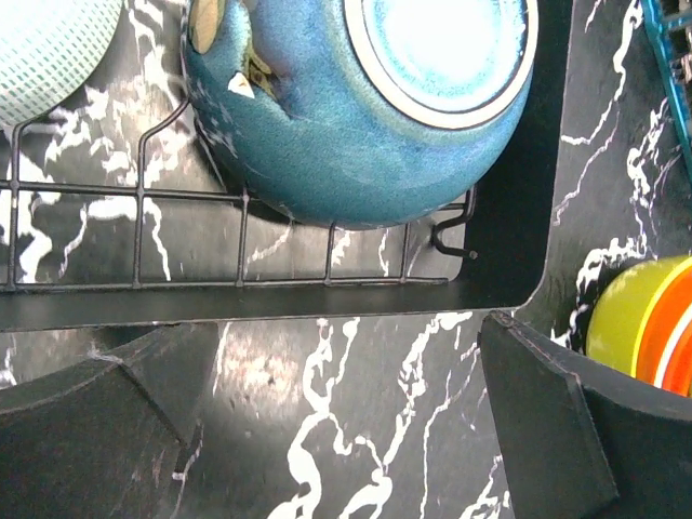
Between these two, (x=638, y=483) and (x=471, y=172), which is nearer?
(x=638, y=483)

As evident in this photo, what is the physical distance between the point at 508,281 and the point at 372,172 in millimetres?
88

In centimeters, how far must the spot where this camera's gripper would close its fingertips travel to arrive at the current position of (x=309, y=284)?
6.9

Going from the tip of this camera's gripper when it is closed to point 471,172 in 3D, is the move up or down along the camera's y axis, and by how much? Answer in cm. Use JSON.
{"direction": "up", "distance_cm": 4.7}

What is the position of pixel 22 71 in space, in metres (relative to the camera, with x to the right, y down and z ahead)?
(-0.085, -0.049, 0.127)

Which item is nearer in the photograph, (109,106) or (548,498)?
(548,498)

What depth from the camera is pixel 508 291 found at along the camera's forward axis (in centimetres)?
19.0

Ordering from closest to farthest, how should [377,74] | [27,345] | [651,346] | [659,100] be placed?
1. [377,74]
2. [27,345]
3. [651,346]
4. [659,100]

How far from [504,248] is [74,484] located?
167 mm

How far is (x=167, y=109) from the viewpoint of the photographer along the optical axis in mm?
186

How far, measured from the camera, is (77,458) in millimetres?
80

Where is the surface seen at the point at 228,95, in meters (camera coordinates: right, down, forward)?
(-0.033, -0.046, 0.134)

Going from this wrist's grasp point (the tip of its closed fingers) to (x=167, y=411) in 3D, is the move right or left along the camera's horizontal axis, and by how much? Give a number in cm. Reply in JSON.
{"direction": "left", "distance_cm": 4.3}

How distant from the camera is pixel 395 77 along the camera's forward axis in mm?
119

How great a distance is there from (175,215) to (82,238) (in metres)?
0.034

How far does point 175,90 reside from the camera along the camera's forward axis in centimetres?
18.6

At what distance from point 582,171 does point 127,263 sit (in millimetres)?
246

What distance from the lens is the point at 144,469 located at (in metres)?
0.104

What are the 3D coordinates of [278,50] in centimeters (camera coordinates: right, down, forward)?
(-1.7, -5.4, 12.1)

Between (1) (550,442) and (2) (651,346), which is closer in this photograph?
(1) (550,442)

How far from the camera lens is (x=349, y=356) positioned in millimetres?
229

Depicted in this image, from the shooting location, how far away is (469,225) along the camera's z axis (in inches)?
8.58

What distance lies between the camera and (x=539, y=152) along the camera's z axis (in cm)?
17.4

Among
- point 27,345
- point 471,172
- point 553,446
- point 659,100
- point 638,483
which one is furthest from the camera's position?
point 659,100

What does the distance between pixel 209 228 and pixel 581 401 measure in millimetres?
158

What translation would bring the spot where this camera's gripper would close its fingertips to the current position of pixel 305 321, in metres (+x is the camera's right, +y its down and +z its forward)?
(-0.018, 0.010, 0.069)

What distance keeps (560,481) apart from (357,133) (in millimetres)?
95
